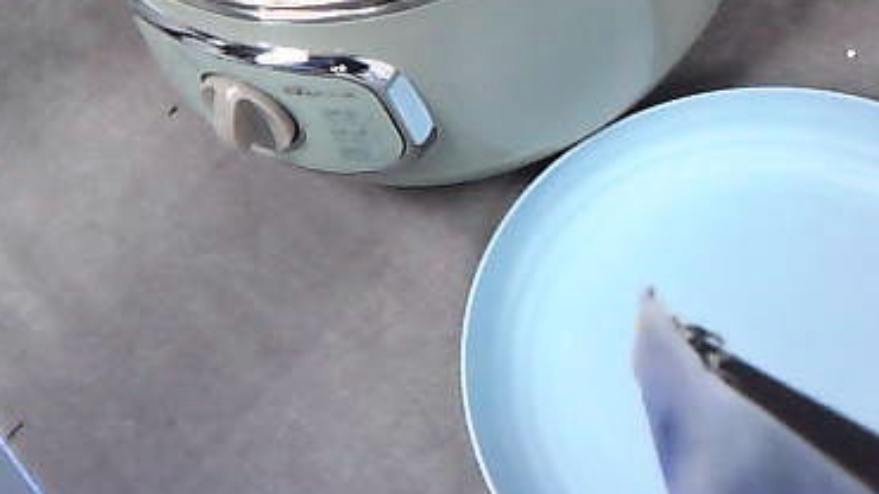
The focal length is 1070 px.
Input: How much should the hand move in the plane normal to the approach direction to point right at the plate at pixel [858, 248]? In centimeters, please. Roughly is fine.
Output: Right by 19 centimeters and down by 10 centimeters
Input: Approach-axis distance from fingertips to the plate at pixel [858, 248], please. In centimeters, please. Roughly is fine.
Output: 21 centimeters
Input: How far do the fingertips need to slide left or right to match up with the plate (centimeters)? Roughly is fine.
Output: Right by 19 centimeters
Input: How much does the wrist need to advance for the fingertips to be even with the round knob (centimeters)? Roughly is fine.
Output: 24 centimeters
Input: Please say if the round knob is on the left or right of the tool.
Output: Left
